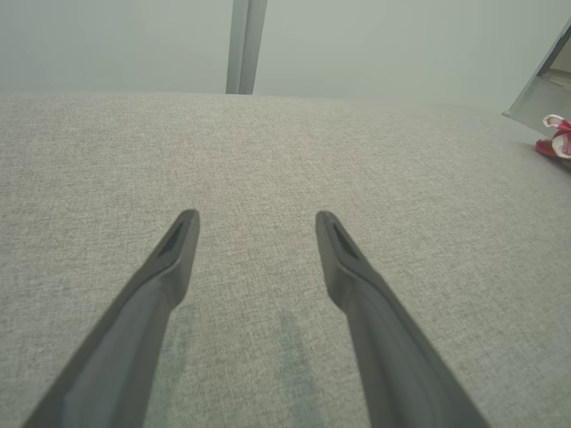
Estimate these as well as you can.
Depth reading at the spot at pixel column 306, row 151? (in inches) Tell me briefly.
That's 9.9 inches.
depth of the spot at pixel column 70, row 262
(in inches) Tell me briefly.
Close to 5.0 inches.
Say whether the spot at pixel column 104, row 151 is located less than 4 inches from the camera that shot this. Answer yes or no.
No.
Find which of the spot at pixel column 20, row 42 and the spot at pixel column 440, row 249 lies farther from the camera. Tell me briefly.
Looks like the spot at pixel column 20, row 42.
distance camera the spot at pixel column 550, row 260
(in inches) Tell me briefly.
8.8 inches.
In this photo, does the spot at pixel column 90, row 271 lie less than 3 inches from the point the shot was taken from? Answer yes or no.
No.
